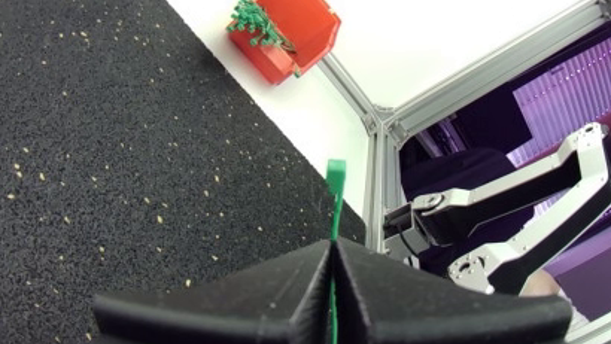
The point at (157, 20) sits 38 cm from the camera.
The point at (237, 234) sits 34 cm from the camera.
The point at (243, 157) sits 40 cm from the camera.
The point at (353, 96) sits 82 cm from the camera.
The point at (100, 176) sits 24 cm from the camera.
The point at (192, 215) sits 31 cm from the camera.
